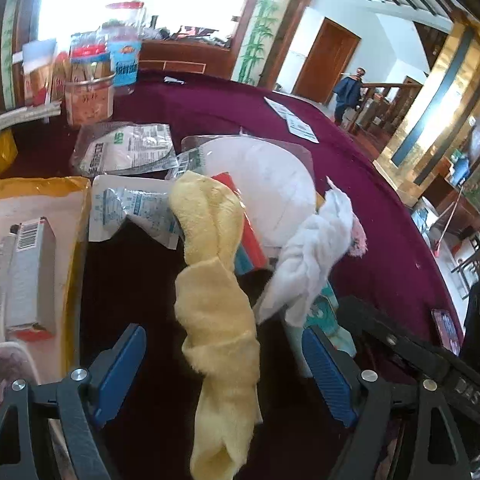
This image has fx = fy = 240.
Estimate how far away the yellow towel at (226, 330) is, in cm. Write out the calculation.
True size ≈ 4.2 cm
Endpoints: (187, 335), (255, 328)
Size in pixels = √((255 - 187)² + (335 - 328)²) = 68 px
Depth = focal length · true size / size in pixels = 240 · 4.2 / 68 = 14.8 cm
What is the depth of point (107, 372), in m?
0.071
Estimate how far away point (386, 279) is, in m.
0.250
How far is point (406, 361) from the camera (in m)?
0.085
